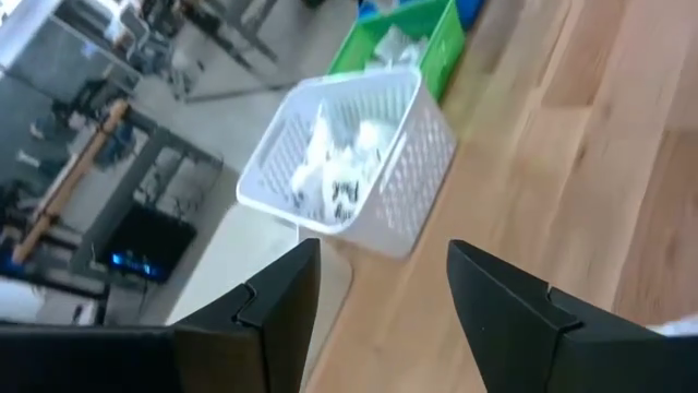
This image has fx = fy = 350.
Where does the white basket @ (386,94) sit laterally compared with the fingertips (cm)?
right 2.2 cm
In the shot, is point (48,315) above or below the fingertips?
below
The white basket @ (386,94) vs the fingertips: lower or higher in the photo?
higher
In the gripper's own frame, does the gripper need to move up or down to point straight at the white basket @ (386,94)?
up
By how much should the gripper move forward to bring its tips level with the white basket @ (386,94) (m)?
approximately 0.243 m
